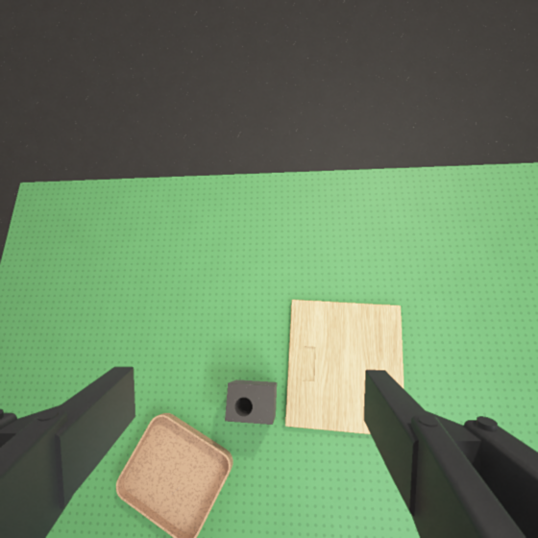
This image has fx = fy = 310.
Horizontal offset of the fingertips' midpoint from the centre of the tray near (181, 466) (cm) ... 21
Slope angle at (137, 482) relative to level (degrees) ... 0
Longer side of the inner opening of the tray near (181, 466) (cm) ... 13
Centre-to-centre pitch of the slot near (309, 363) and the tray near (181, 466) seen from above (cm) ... 24
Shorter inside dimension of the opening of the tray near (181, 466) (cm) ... 11
